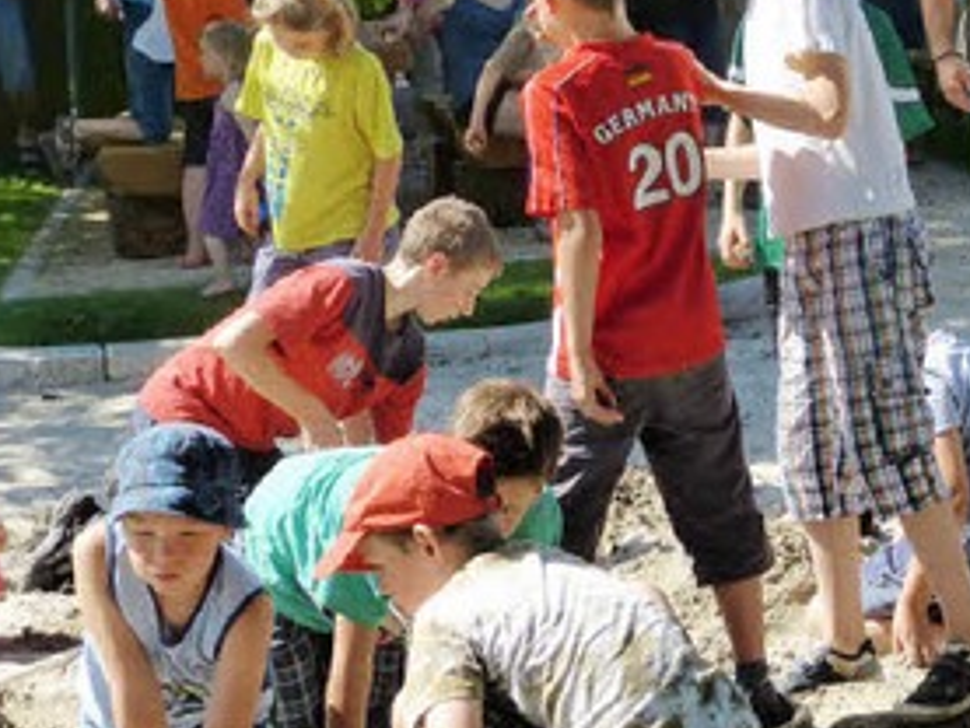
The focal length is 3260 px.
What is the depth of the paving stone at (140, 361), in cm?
1218.4
